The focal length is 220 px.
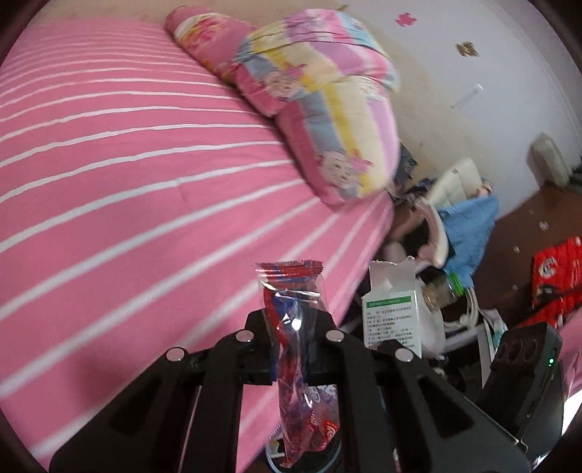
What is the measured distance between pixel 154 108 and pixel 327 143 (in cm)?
40.1

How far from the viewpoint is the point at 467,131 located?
110.2cm

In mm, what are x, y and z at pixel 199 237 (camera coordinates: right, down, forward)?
(-122, 0, 286)

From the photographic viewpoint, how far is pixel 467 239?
3.046 feet

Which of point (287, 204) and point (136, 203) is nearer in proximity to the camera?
point (136, 203)

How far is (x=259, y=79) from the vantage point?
0.477 m

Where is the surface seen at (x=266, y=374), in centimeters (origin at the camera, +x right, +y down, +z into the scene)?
(-0.8, 5.0, 7.0)

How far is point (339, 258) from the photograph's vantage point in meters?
0.491

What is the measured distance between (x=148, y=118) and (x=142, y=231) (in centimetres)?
24.2

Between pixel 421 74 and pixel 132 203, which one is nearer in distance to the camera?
pixel 132 203

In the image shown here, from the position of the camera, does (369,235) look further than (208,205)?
Yes

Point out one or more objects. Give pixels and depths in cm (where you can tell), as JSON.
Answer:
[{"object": "red pack", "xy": [557, 277]}, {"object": "pink striped bed", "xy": [127, 175], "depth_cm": 24.4}, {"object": "bottle", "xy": [444, 287], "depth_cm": 82.3}]

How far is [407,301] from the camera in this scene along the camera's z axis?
15.0 cm

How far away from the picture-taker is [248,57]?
0.452 metres

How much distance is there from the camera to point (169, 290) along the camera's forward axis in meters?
0.222

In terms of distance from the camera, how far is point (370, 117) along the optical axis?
472 mm

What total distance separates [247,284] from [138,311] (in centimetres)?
15.2

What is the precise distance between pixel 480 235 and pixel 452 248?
11.51 inches
